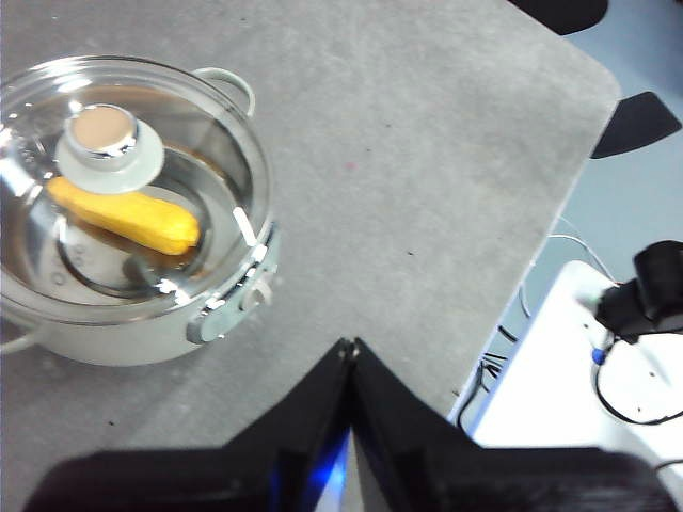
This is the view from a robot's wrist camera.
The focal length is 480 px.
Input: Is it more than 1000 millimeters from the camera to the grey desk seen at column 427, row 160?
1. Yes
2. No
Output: 2. No
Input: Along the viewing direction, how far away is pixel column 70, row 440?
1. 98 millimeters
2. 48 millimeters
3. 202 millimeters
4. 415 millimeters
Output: 4. 415 millimeters
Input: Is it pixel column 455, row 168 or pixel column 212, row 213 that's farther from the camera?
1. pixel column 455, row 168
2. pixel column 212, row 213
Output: 1. pixel column 455, row 168
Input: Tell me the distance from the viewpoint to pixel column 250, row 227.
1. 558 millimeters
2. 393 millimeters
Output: 2. 393 millimeters
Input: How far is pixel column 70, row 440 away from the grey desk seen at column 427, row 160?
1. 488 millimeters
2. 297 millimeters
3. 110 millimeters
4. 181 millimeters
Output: 1. 488 millimeters
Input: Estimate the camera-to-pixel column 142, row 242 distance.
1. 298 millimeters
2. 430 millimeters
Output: 2. 430 millimeters
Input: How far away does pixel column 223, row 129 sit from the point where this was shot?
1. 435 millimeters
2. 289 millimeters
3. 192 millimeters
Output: 1. 435 millimeters
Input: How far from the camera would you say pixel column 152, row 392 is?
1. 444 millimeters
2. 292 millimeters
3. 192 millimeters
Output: 1. 444 millimeters
